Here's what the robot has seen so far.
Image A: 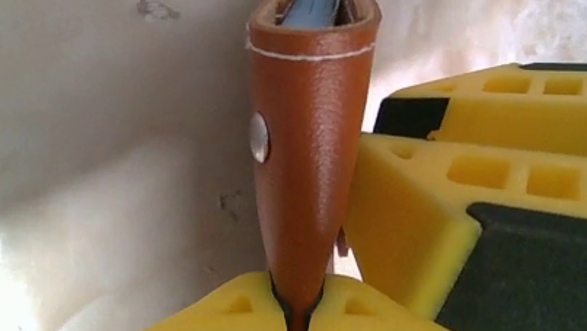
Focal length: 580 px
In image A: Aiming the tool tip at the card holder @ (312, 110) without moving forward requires 0 cm right and 4 cm up.
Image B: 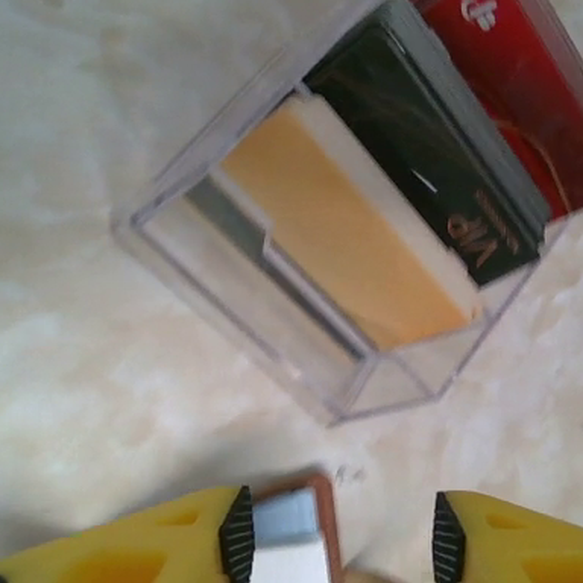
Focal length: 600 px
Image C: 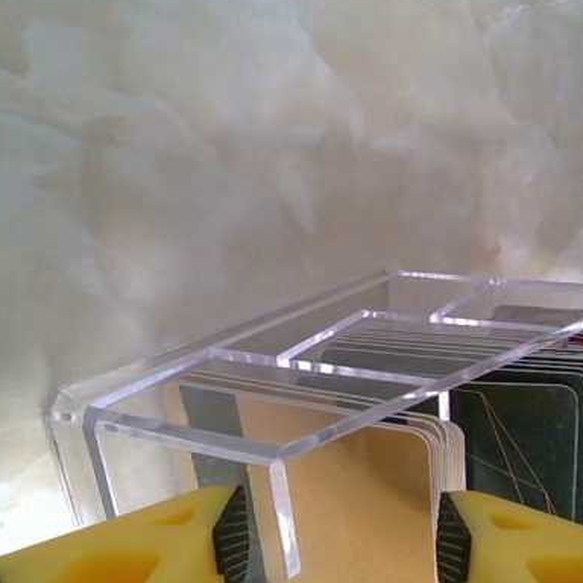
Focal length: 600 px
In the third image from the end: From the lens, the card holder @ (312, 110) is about 7 cm away.
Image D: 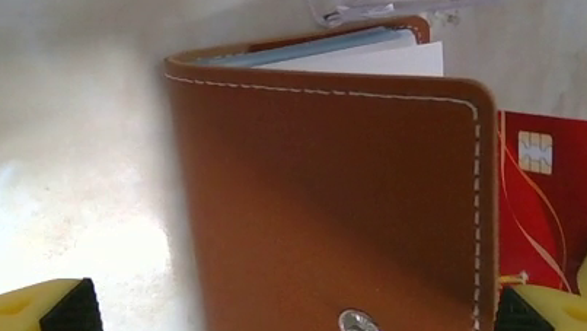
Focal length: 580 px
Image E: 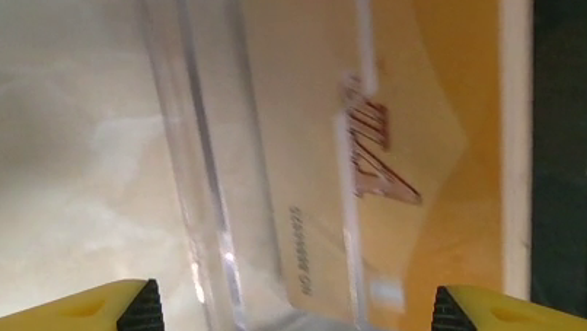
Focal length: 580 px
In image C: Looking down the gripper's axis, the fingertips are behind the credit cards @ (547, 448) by 2 cm.
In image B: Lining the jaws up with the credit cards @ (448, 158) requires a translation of 3 cm right and 3 cm up.
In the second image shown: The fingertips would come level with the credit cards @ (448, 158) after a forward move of 11 cm.
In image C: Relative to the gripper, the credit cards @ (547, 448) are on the right.
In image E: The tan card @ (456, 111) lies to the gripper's right.
